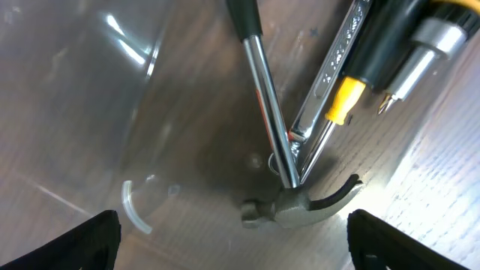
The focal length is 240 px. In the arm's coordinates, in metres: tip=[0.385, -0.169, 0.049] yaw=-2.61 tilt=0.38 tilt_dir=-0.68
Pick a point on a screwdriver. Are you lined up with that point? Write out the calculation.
Screwdriver: pixel (451, 25)
Spot straight below the gripper: (253, 180)
Gap right in the picture ≈ 0.087 m
Gap up in the picture ≈ 0.080 m
Picture right, in the arm's axes = (cos(yaw), sin(yaw)) = (cos(-2.61), sin(-2.61)) = (-0.862, -0.507)
Picture up, in the arm's axes = (-sin(yaw), cos(yaw)) = (0.507, -0.862)
Move = gap right × picture right + gap up × picture up = 0.087 × (-0.862, -0.507) + 0.080 × (0.507, -0.862) = (-0.034, -0.113) m
Goal = tip + move = (0.385, -0.169) + (-0.034, -0.113) = (0.351, -0.282) m
Distance to move = √((-0.034)² + (-0.113)²) = 0.118 m
Lined up (within 0.02 m)? 0.118 ≥ 0.02, so no
